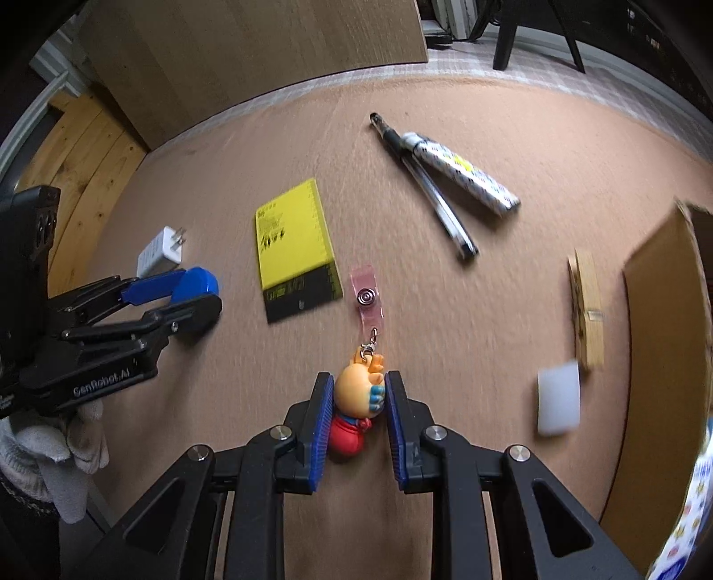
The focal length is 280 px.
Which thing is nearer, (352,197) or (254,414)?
(254,414)

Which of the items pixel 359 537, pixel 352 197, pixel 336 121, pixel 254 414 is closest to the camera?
pixel 359 537

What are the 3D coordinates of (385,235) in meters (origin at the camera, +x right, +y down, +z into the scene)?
(0.015, -0.041, 0.150)

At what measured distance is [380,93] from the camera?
0.650 feet

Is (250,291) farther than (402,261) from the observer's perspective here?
Yes

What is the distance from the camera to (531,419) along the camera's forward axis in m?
0.101

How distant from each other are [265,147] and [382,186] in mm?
139

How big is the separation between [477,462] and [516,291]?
0.090m

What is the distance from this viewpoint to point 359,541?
104 millimetres

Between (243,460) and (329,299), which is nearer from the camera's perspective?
(243,460)

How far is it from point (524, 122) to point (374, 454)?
247 mm

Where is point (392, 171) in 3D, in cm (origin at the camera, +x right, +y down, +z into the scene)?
(2.3, -9.0, 16.3)

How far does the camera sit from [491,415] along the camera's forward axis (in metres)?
0.108

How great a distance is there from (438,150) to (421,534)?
0.208m

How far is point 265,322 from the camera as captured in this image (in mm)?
158

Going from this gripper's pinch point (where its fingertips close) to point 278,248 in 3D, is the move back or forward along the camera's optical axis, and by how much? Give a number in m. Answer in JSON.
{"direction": "forward", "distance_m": 0.040}

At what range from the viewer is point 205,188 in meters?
0.231

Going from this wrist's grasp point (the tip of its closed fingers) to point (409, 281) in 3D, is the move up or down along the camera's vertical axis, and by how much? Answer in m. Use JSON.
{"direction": "up", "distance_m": 0.051}

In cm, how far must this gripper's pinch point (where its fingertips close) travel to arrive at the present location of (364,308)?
3.9

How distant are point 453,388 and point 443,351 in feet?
0.059

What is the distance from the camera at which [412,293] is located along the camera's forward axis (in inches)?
5.35

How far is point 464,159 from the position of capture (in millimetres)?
151

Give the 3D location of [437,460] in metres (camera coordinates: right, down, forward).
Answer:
(0.023, 0.043, 0.068)

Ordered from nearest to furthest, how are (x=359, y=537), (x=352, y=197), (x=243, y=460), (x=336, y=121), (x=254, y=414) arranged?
(x=243, y=460) < (x=359, y=537) < (x=254, y=414) < (x=352, y=197) < (x=336, y=121)

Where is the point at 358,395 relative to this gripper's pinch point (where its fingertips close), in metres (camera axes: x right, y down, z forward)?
(-0.001, -0.002, -0.022)

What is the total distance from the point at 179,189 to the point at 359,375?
0.310 meters

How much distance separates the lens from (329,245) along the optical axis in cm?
15.8
